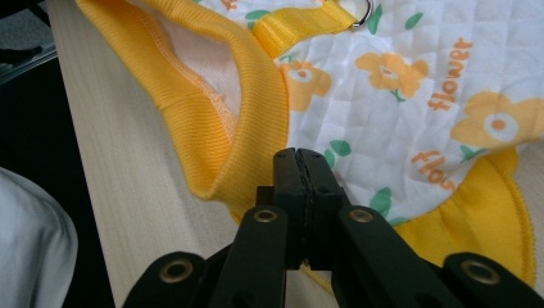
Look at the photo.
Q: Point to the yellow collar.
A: (212, 121)
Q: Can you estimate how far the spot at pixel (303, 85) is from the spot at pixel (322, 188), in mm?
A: Roughly 39 mm.
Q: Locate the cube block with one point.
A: Cube block not found.
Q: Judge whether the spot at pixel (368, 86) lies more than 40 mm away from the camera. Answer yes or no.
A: Yes.
